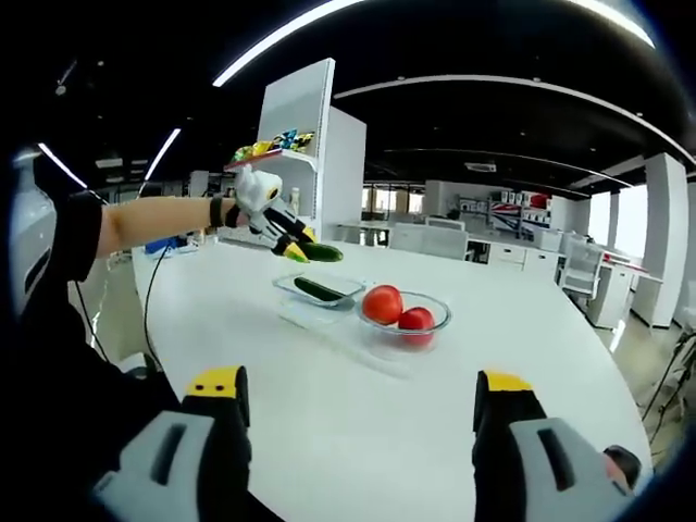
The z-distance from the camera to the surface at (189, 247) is 40.0 inches.
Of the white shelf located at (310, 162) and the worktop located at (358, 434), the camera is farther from the white shelf.
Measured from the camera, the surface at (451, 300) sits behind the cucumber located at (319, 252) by 7.3 inches.
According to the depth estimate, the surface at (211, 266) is 31.0 inches from the camera.
